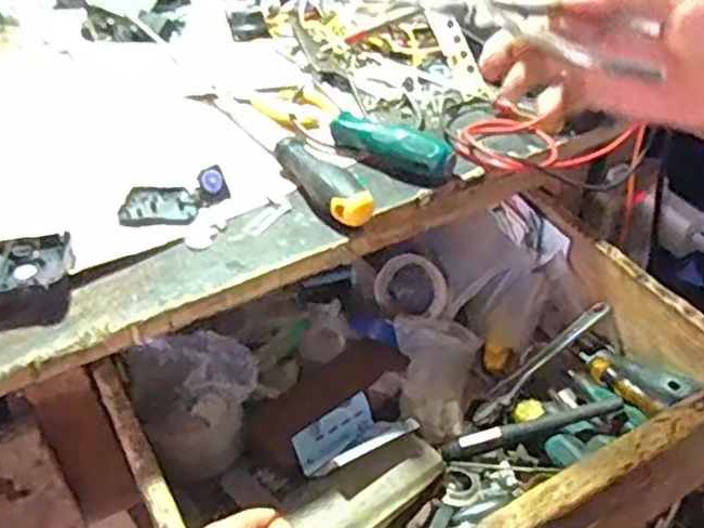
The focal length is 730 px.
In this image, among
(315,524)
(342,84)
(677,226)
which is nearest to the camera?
(315,524)

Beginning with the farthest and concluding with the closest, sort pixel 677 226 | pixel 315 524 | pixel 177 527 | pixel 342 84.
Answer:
pixel 677 226 → pixel 342 84 → pixel 315 524 → pixel 177 527

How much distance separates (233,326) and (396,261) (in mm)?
146

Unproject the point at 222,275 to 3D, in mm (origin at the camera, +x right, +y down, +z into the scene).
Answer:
(-80, 7, 447)

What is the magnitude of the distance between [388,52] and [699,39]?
29.8 centimetres

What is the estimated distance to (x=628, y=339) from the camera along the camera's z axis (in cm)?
58.9

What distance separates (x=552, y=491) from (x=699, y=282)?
0.491m

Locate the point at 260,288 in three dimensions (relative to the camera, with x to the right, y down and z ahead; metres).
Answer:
(-0.057, 0.015, 0.452)

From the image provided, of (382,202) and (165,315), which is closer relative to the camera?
(165,315)

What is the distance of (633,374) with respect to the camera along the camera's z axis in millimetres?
565

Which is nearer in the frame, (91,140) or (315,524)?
(315,524)

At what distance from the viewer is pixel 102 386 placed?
493 millimetres

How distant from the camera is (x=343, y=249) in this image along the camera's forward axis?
1.549 feet

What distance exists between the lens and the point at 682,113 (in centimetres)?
41.3

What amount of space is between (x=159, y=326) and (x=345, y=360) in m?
0.217

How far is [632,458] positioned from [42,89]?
0.542 metres

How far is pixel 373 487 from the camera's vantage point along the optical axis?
1.652 feet

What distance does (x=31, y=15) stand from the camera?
2.319ft

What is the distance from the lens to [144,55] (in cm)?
65.0

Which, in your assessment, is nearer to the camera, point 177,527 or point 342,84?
point 177,527

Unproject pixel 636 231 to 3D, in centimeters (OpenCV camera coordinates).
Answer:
(27.0, -3.1, 71.0)

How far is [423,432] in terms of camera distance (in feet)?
1.854

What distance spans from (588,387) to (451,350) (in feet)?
0.353
